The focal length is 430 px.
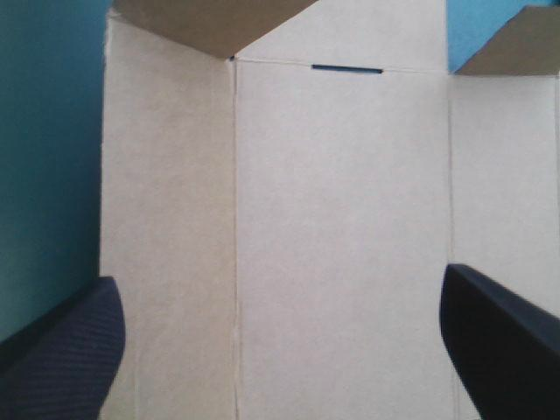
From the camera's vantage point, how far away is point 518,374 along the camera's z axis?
0.086m

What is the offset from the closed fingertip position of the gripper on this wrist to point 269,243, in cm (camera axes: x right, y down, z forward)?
(-0.7, 0.9, 19.4)

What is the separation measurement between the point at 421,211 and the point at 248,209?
143 millimetres

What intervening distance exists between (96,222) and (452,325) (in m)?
0.236

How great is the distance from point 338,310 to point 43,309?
200mm

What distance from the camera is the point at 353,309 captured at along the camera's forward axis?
330mm

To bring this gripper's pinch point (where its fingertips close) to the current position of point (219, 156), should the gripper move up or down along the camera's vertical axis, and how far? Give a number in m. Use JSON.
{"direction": "up", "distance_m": 0.054}

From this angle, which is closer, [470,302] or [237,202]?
[470,302]

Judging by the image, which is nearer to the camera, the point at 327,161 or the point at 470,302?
the point at 470,302

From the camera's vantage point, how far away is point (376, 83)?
34.6cm

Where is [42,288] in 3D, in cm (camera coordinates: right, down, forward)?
(-14.6, 6.3, 27.3)

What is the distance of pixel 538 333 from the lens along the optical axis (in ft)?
0.266

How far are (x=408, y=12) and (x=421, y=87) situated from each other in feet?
0.202

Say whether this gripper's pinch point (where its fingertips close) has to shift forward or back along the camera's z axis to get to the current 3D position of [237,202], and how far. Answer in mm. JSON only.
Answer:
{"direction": "forward", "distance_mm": 190}

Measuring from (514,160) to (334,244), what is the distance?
0.598ft

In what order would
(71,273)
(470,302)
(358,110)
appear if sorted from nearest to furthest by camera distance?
(470,302) → (71,273) → (358,110)

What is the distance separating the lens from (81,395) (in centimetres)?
9.7

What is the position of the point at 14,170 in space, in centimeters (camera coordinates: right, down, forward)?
(-16.3, -1.1, 27.2)

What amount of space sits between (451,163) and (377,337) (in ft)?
0.505

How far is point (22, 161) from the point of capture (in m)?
0.274

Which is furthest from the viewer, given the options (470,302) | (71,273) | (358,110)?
(358,110)

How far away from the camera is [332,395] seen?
321mm

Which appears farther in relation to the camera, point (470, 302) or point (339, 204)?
point (339, 204)

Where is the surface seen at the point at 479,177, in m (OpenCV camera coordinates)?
(0.172, -0.009, 0.368)

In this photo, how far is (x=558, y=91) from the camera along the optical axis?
1.299 ft

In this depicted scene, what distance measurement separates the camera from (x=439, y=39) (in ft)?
1.194

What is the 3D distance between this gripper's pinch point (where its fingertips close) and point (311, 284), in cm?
20.7
